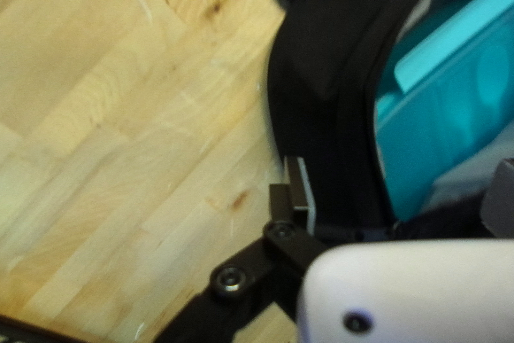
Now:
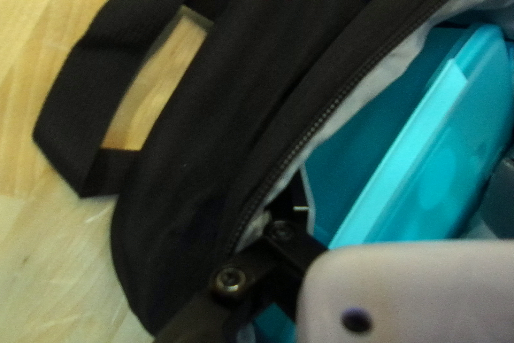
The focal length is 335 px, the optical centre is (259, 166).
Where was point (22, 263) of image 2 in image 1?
[172, 71]
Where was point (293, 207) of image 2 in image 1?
on the gripper
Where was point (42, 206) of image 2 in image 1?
[194, 39]
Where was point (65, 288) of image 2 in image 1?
[185, 104]
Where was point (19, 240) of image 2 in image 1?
[176, 54]
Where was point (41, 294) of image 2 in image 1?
[172, 100]
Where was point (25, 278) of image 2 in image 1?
[169, 83]
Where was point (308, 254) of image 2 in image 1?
on the gripper
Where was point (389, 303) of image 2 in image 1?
on the gripper
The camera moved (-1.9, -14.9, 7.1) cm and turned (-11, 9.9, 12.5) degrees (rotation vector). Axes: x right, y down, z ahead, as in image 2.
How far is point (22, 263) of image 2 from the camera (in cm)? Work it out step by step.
In image 1: (172, 71)
Lens distortion: small
Without the rotation = (172, 71) rotated by (11, -9.9, -12.5) degrees = (68, 19)
Parallax in y = 19 − 263 = -244 px
Pixels from centre = 19 − 166 = -147 px
Depth = (focal length × move down − pixels from centre × move ahead) / parallax = (335 × (-14.9) − (-147) × 7.1) / (-244) = (-4991.5 − (-1043.7)) / (-244) = -3947.8 / (-244) = 16.2 cm
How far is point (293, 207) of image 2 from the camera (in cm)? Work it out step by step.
In image 1: it moves with the camera, so can't triangulate
Depth ≈ 12.4 cm
